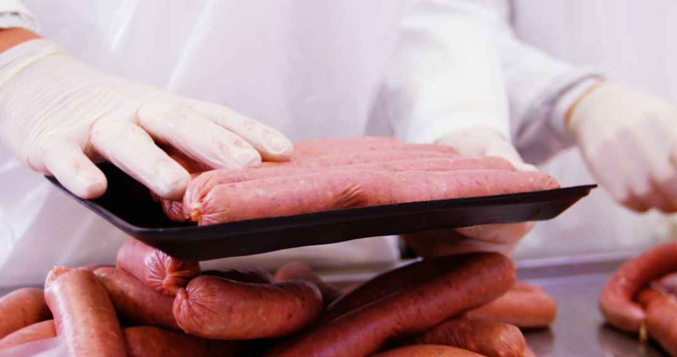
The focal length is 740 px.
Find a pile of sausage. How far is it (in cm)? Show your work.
Pixel: (346, 180)
Edge pixels: (162, 201), (547, 175)
Size in the image = sqrt((547 - 162)^2 + (201 - 175)^2) = 386 px
Physical size: about 20.8 cm
Depth = focal length * physical size / size in the image = 740 * 20.8 / 386 = 39.9 cm
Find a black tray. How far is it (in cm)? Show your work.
Pixel: (311, 226)
Edge pixels: (51, 181), (595, 185)
Size in the image = sqrt((595 - 51)^2 + (185 - 181)^2) = 544 px
Physical size: about 27.9 cm
Depth = focal length * physical size / size in the image = 740 * 27.9 / 544 = 38.0 cm
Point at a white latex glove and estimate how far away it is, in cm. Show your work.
Pixel: (482, 232)
Edge pixels: (461, 252), (495, 130)
Size in the image = sqrt((495 - 461)^2 + (252 - 130)^2) = 127 px
Physical size: about 9.4 cm
Depth = focal length * physical size / size in the image = 740 * 9.4 / 127 = 54.8 cm
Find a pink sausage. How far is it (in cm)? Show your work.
Pixel: (356, 191)
Edge pixels: (194, 207), (551, 178)
Size in the image = sqrt((551 - 194)^2 + (207 - 178)^2) = 358 px
Physical size: about 18.6 cm
Depth = focal length * physical size / size in the image = 740 * 18.6 / 358 = 38.4 cm
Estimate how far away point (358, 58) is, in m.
0.67
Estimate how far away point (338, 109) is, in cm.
67.3
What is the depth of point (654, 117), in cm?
67.1
